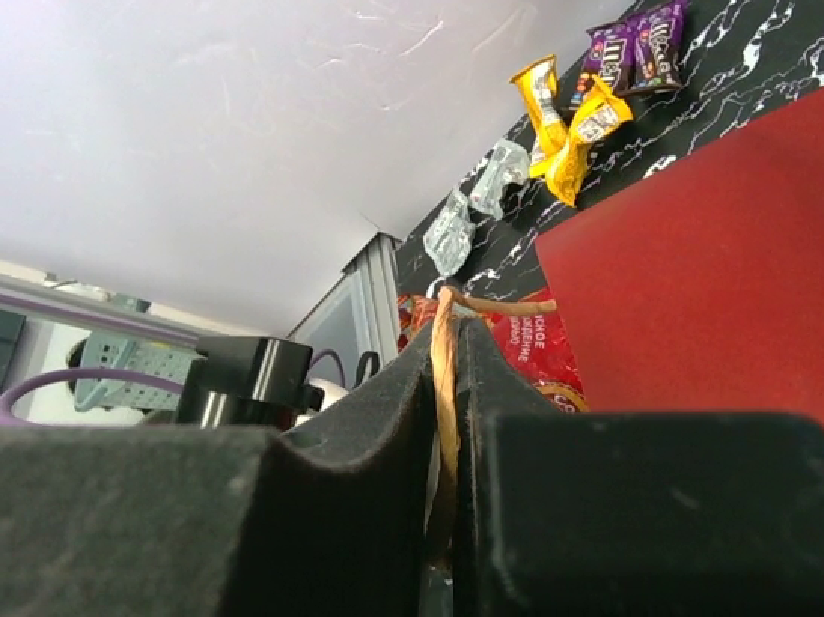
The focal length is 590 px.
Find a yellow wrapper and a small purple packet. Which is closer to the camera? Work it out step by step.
Yellow wrapper: at (604, 112), depth ≈ 54.0 cm
Small purple packet: at (607, 60), depth ≈ 60.4 cm
Compare the depths: 54.0 < 60.4
Closer: yellow wrapper
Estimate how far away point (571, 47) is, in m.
0.680
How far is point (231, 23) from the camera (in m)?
0.584
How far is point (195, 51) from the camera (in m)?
0.595
